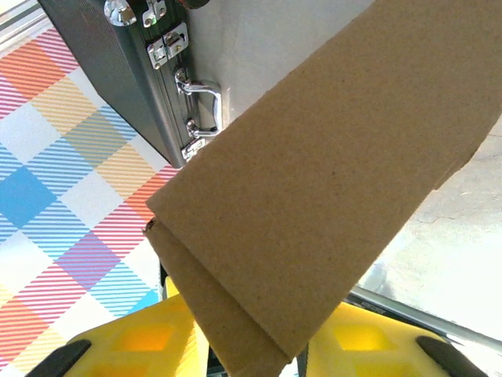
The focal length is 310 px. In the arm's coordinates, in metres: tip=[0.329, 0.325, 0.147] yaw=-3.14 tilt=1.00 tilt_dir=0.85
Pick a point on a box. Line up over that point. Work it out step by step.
Box: at (329, 173)
Spot straight below the gripper: (477, 65)
Offset right in the picture: about -0.006 m
Offset up in the picture: about 0.035 m (measured in the arm's xy plane; from this camera angle, the point appears below the landing spot)
Picture right, in the arm's axes = (cos(yaw), sin(yaw)) = (cos(-3.14), sin(-3.14)) = (-1.000, -0.002)
Picture up, in the arm's axes = (-sin(yaw), cos(yaw)) = (0.002, -1.000)
Move = offset right * picture right + offset up * picture up = -0.006 * (-1.000, -0.002) + 0.035 * (0.002, -1.000) = (0.006, -0.035) m
Goal = tip + move = (0.329, 0.325) + (0.006, -0.035) = (0.335, 0.290) m
Distance to move = sqrt(0.006^2 + (-0.035)^2) = 0.036 m
Lined up to begin with (within 0.02 m)? 0.036 >= 0.02, so no
